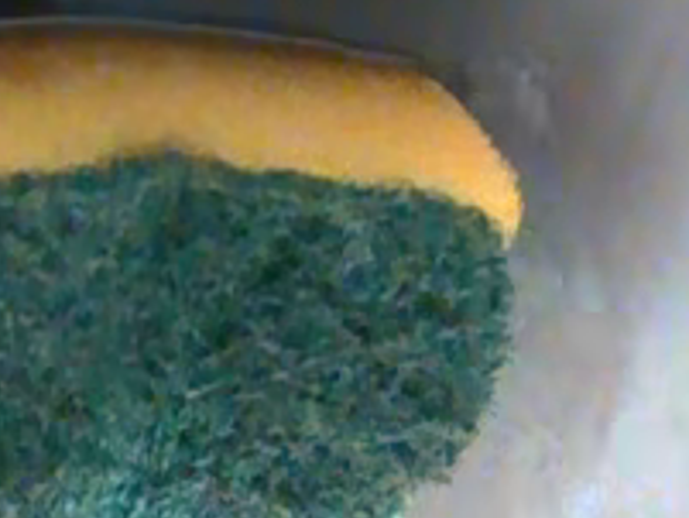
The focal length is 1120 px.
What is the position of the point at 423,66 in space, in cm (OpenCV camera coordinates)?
(0.7, -1.7, 10.3)

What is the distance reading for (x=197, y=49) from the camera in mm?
86

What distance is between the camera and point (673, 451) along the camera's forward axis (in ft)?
0.46

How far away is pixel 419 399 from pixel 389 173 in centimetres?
1.8

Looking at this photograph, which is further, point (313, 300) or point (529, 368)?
point (529, 368)

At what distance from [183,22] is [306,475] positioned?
0.124 ft

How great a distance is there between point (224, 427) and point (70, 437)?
0.01 metres

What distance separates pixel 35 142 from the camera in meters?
0.07

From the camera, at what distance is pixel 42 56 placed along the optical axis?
0.08 metres

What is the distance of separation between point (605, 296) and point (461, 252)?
0.04 meters

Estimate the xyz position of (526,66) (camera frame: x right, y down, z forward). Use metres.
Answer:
(0.016, -0.018, 0.107)

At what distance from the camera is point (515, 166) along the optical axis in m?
0.11

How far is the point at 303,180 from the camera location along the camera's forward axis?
7.9 centimetres

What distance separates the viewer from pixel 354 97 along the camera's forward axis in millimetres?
87

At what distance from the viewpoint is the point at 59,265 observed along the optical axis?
74 millimetres

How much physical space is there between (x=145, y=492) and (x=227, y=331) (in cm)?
1.4

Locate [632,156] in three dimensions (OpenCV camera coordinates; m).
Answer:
(0.028, -0.010, 0.117)

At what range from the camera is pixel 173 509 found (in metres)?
0.08

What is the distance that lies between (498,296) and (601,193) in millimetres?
35
